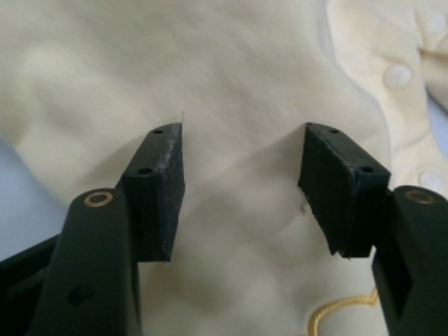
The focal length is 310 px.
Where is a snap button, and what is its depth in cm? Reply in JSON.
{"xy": [398, 75], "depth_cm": 17.7}
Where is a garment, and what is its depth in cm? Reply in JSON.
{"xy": [75, 73], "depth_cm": 13.1}
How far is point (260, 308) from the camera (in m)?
0.13
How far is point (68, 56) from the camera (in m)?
0.13
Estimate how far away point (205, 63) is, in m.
0.13
